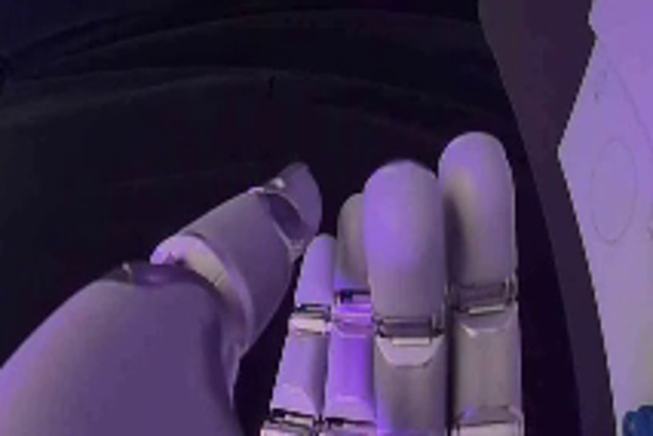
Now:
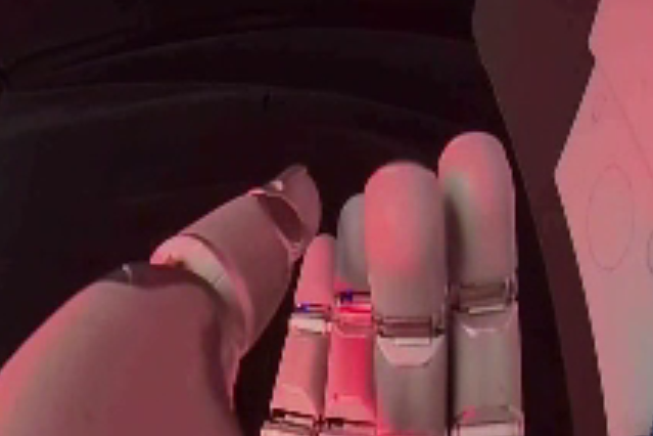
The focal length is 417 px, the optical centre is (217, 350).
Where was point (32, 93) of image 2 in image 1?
[36, 81]
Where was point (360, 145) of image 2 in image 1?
[364, 126]
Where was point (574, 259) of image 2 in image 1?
[578, 233]
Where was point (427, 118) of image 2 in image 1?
[431, 98]
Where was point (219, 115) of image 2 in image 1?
[223, 98]
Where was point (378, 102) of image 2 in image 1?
[382, 83]
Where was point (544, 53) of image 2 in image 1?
[546, 31]
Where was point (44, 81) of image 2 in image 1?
[48, 69]
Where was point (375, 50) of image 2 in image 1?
[379, 32]
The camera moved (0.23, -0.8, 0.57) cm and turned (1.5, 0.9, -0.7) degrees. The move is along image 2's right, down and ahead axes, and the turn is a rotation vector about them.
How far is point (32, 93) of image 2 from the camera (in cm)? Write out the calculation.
Same point in image 1: (36, 81)
Lens distortion: too large to triangulate
Estimated depth ≈ 127.3 cm
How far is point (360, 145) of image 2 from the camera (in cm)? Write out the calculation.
Same point in image 1: (364, 126)
Lens distortion: too large to triangulate
Estimated depth ≈ 79.9 cm
